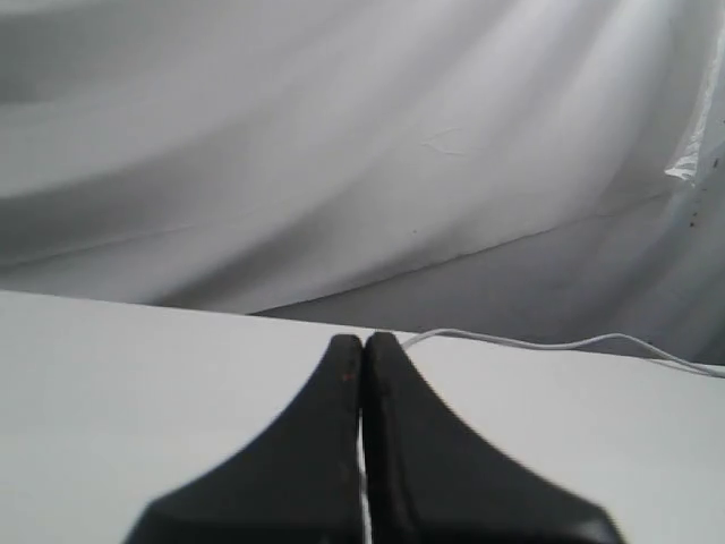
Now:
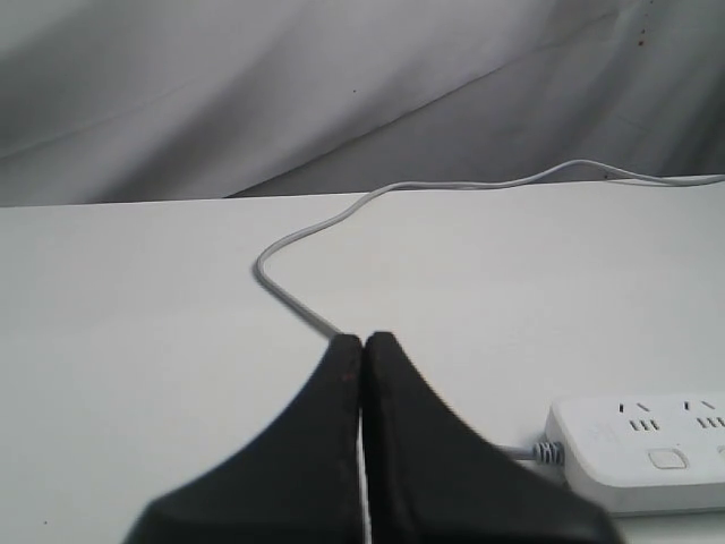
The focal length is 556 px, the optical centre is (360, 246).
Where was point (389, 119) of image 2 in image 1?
[443, 259]
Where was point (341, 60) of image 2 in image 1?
[407, 203]
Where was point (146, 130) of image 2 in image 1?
[225, 240]
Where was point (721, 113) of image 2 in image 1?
out of view
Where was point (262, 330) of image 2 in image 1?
hidden
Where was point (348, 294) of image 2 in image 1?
hidden
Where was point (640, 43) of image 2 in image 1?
[691, 224]
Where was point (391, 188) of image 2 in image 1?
[437, 333]
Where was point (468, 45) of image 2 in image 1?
[525, 205]
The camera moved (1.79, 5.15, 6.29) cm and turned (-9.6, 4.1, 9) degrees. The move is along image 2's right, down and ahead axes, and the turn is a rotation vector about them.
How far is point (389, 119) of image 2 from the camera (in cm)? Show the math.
In image 1: (443, 259)
Lens distortion: small
Corrected for the turn = (443, 259) rotated by (9.6, -4.1, -9) degrees = (397, 156)
Parallax in y = 156 − 119 = 37 px
Pixels from centre = 156 − 246 = -90 px
Depth = (focal length × move down − pixels from centre × move ahead) / parallax = (556 × 5.15 − (-90) × 6.29) / 37 = (2863.4 − (-566.1)) / 37 = 3429.5 / 37 = 92.7 cm
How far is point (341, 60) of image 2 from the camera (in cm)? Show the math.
In image 1: (407, 203)
Lens distortion: small
Corrected for the turn = (407, 203) rotated by (9.6, -4.1, -9) degrees = (353, 104)
Parallax in y = 104 − 60 = 44 px
Pixels from centre = 104 − 246 = -142 px
Depth = (focal length × move down − pixels from centre × move ahead) / parallax = (556 × 5.15 − (-142) × 6.29) / 44 = (2863.4 − (-893.18)) / 44 = 3756.58 / 44 = 85.4 cm
